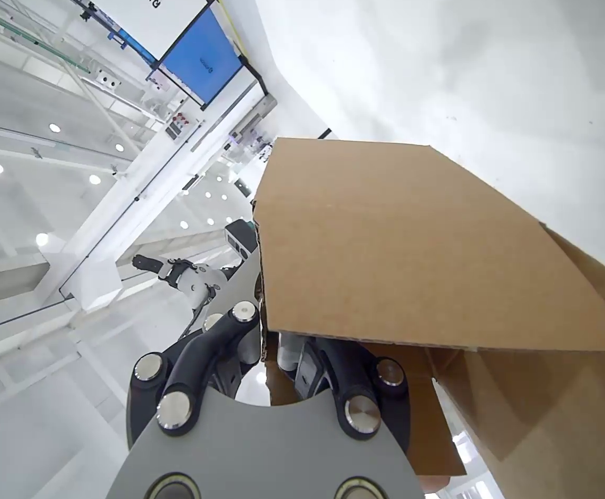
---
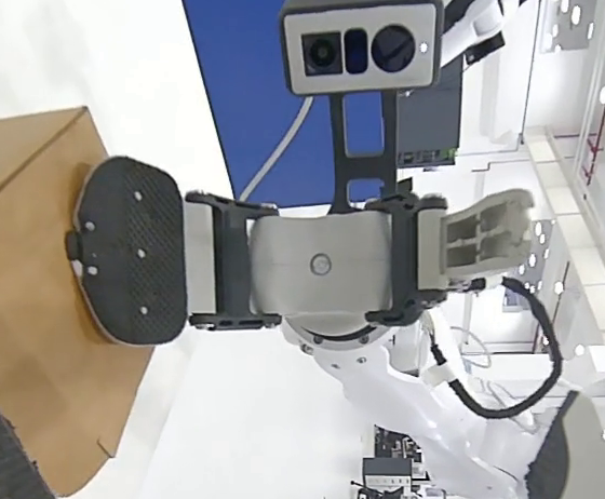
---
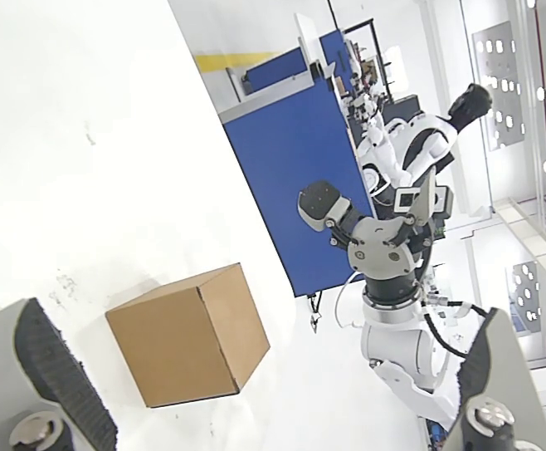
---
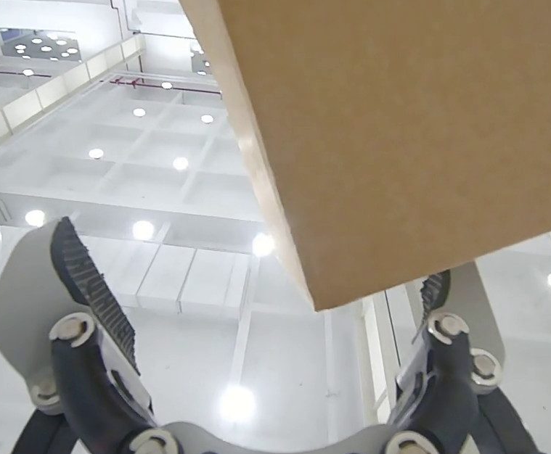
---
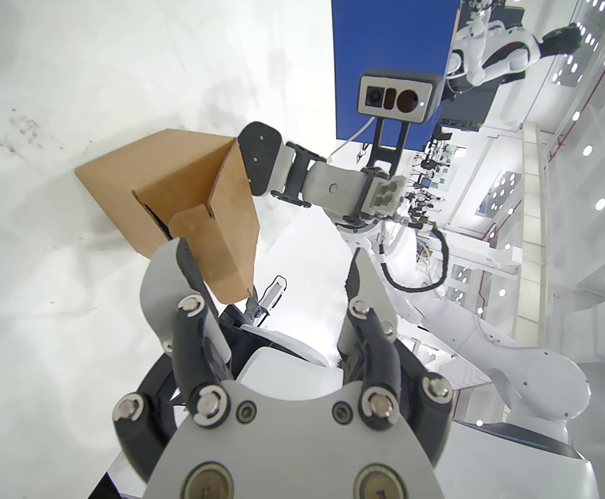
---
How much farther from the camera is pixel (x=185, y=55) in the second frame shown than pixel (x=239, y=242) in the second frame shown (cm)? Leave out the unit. 26.6
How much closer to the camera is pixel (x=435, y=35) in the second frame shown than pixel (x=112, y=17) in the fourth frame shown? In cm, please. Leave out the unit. 637.1
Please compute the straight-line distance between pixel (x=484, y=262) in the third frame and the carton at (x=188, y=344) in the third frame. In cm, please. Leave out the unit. 741.4
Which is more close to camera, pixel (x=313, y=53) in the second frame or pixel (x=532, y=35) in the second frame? pixel (x=313, y=53) in the second frame
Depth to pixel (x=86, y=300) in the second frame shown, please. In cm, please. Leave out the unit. 16.4
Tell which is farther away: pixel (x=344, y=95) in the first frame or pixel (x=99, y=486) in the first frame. pixel (x=99, y=486) in the first frame
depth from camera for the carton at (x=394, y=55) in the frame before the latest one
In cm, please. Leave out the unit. 7.6
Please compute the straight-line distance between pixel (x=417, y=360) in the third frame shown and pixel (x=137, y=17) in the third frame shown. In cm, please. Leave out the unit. 49.5
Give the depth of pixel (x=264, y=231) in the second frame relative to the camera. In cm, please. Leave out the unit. 20.9
